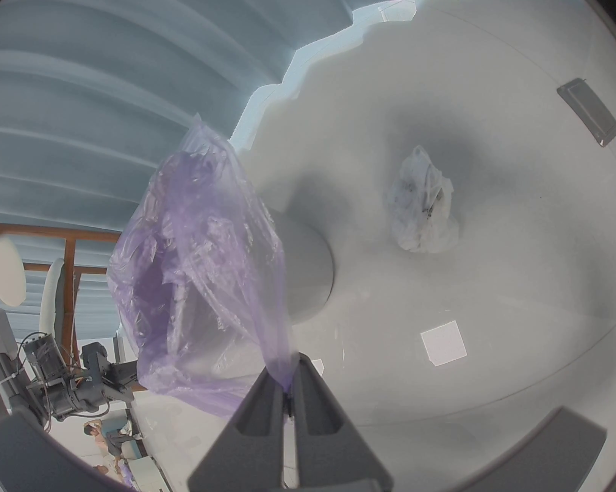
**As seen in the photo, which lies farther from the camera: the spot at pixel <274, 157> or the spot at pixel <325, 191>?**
the spot at pixel <274, 157>

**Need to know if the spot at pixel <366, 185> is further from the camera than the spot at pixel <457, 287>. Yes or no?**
yes

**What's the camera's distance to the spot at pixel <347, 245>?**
30.9 cm

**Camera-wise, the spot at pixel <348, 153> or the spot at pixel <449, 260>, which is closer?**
the spot at pixel <449, 260>

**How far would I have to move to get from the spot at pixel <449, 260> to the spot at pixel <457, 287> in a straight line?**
3.6 cm

